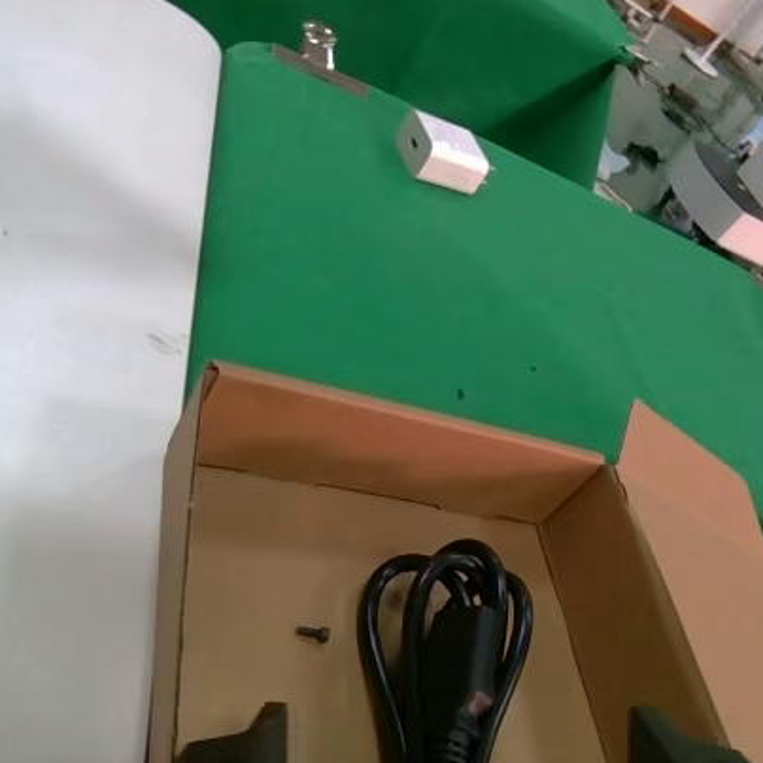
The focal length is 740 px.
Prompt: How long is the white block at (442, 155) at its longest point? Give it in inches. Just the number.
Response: 2.7

